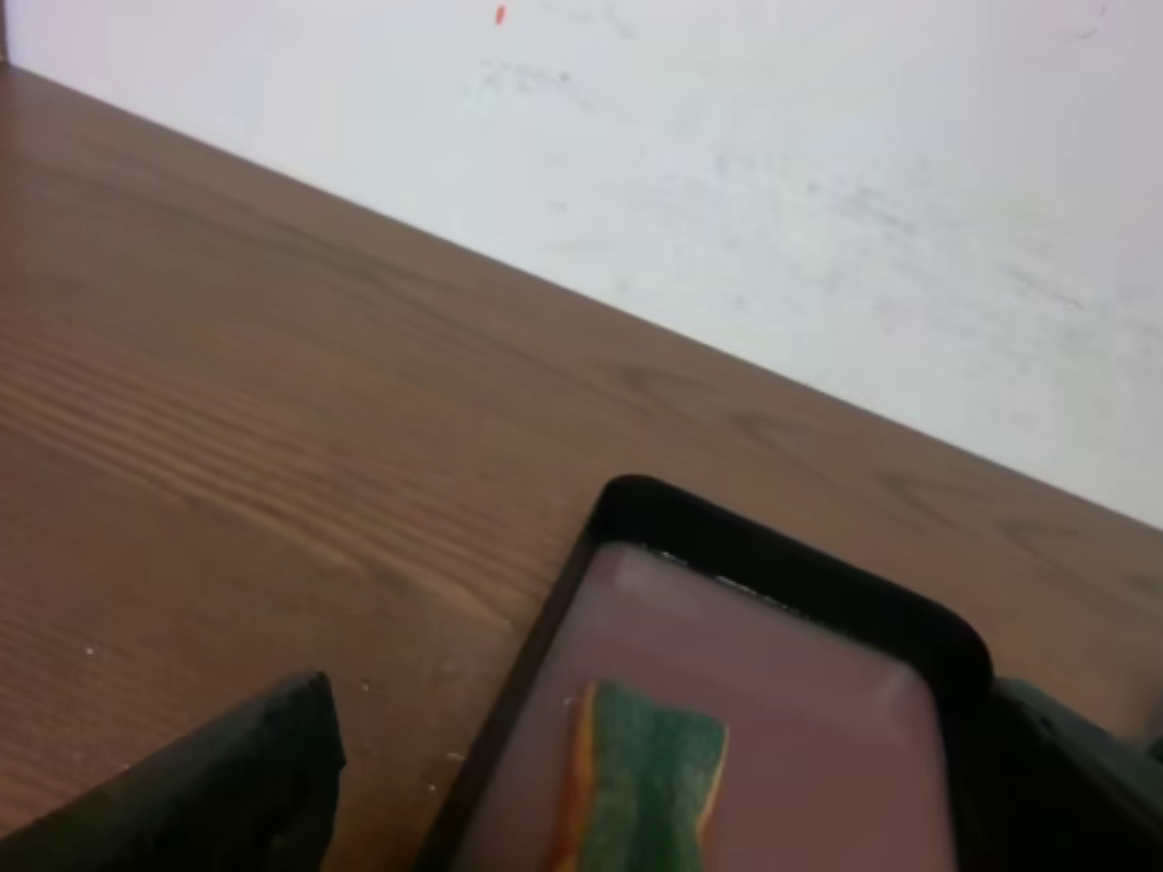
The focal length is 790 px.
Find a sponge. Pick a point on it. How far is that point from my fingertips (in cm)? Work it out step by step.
Where the fingertips would meet: at (649, 715), depth ≈ 9.5 cm
Sponge: at (652, 764), depth ≈ 25.1 cm
Ahead = object depth − fingertip depth = 25.1 − 9.5 = 15.6 cm
Right of the fingertips ≈ -0.1 cm
Down from the fingertips ≈ 7.1 cm
Total distance = √(ahead² + right² + down²) = √(15.6² + (-0.1)² + 7.1²) = 17.1 cm
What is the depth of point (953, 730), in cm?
35.0
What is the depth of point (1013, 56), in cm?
49.8
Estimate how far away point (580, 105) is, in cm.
54.3
